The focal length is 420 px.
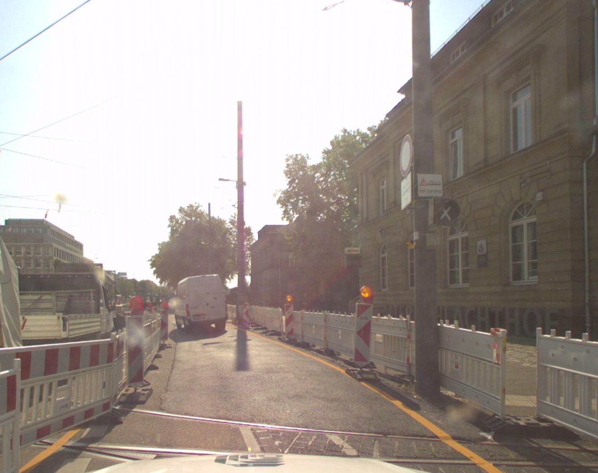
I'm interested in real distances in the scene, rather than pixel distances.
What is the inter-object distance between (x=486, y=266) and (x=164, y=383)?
12982 millimetres

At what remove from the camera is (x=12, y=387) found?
9.00 feet

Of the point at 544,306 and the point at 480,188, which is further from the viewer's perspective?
the point at 480,188

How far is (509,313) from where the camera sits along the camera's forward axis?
47.0 ft

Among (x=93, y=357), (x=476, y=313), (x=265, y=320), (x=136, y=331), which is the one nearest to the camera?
(x=93, y=357)

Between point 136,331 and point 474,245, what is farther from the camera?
point 474,245

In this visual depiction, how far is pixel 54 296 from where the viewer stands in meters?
8.03

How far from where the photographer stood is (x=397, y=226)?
2266 centimetres

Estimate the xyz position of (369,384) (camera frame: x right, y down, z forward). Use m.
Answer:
(1.13, 2.41, 6.82)

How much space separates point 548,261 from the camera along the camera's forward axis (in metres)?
13.8

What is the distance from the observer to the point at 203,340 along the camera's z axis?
1472 centimetres

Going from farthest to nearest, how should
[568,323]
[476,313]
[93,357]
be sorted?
[476,313]
[568,323]
[93,357]

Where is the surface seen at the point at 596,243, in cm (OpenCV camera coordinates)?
(815, 30, 1291)

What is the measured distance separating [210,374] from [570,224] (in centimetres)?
1120

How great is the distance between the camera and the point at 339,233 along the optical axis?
44.0m

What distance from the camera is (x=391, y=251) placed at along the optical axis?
75.7 feet

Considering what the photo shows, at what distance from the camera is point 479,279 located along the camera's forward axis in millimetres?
16519

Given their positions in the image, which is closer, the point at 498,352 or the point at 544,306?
the point at 498,352

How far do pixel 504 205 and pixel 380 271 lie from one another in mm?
10902

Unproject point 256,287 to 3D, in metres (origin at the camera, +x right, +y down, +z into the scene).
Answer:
(-6.85, 7.86, 63.88)

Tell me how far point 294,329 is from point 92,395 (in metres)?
9.79

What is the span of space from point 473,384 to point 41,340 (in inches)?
273

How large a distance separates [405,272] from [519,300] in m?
7.42
